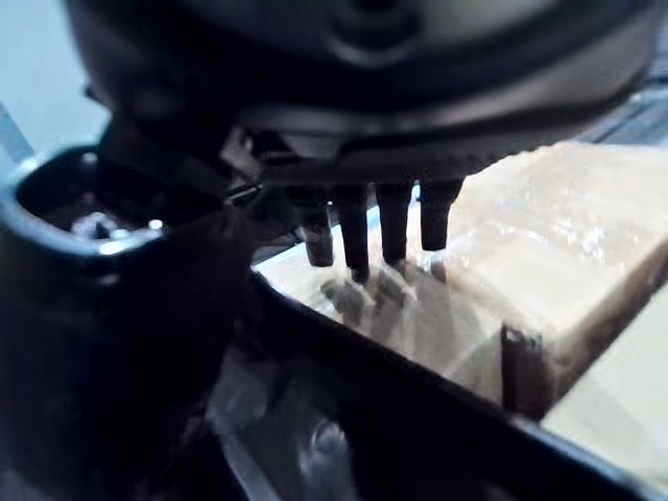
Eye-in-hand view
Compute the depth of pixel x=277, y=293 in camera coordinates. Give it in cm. I'd say 13.5 cm.
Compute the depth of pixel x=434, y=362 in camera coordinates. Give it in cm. I'd say 12.9 cm.
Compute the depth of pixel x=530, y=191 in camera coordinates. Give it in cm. I'd say 21.1 cm.
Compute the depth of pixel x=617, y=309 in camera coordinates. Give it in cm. I'd say 14.4 cm.
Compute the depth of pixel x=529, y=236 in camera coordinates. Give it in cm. I'd say 17.8 cm.
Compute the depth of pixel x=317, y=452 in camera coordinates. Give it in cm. I'd say 9.0 cm.
